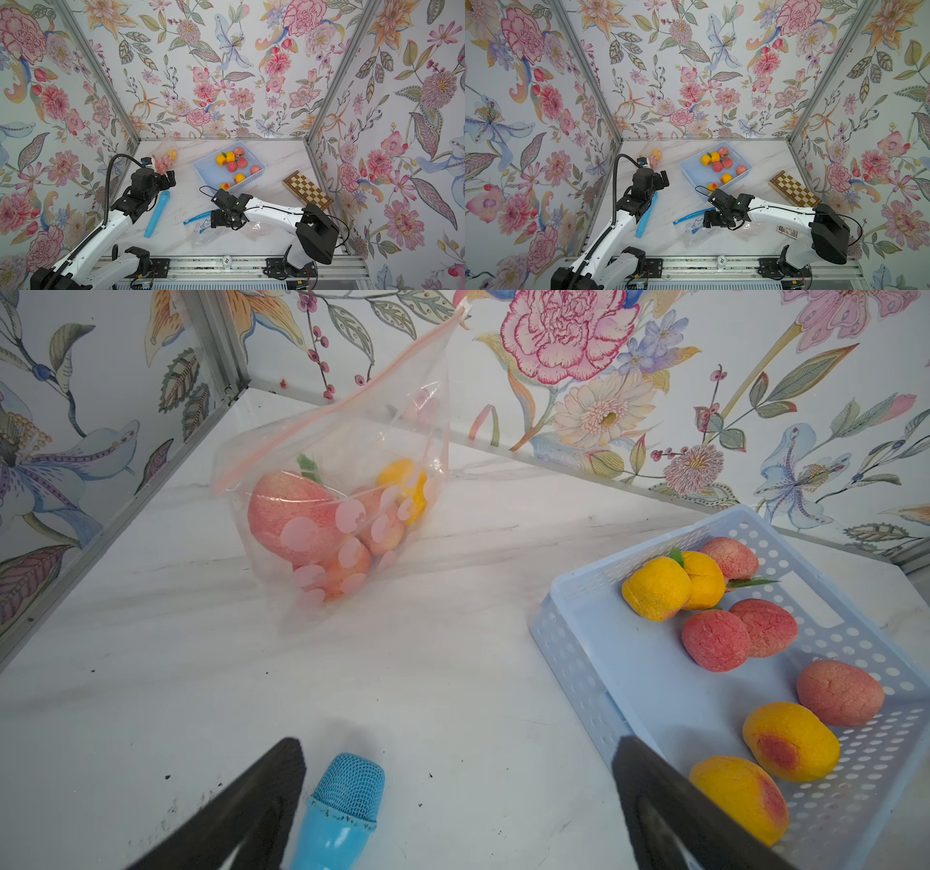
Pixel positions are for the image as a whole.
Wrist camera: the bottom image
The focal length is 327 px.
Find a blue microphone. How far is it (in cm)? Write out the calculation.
Pixel: (346, 791)
Edges: (306, 807), (377, 825)
Size in the image = sqrt((377 - 306)**2 + (825 - 807)**2) = 73 px
Physical size ~ 4.5 cm
Distance = focal length * physical size / size in the image = 327 * 4.5 / 73 = 20.2 cm
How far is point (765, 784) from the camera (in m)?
0.250
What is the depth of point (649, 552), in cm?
34.9
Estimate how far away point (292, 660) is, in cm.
28.3
